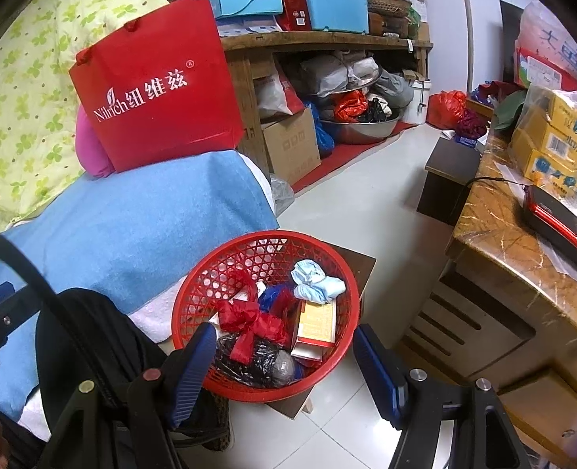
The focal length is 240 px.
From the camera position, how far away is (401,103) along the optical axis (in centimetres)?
123.9

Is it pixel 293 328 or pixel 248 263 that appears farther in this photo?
pixel 248 263

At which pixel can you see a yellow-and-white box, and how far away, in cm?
(315,326), 28.1 cm

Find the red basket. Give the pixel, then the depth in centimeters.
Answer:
(266,254), 38.7 centimeters

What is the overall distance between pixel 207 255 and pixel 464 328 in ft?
1.327

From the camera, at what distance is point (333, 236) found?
0.832 m

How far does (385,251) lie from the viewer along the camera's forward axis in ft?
2.468

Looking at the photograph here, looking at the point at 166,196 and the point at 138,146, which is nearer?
the point at 166,196

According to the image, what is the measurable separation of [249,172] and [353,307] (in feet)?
1.004

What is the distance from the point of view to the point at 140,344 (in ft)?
0.770

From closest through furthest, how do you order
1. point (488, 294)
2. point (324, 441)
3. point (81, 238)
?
point (488, 294)
point (81, 238)
point (324, 441)

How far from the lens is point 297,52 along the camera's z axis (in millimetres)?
941

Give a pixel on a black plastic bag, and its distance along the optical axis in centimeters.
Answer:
(247, 361), 25.5 centimeters

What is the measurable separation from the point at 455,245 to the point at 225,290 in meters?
0.335

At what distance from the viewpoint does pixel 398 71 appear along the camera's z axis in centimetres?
135.8

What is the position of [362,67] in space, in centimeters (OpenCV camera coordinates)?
(37.0, -84.6, 97.5)

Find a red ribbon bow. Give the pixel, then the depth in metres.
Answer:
(254,321), 0.299 metres

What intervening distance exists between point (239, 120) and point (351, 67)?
87.2cm

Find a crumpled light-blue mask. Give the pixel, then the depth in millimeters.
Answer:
(313, 282), 314 millimeters

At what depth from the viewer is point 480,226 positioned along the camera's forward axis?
18.4cm

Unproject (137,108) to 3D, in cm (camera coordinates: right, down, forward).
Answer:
(-28.3, -25.2, 35.7)

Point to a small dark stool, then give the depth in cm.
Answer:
(362, 267), 45.7 cm

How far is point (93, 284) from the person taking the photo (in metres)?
0.264
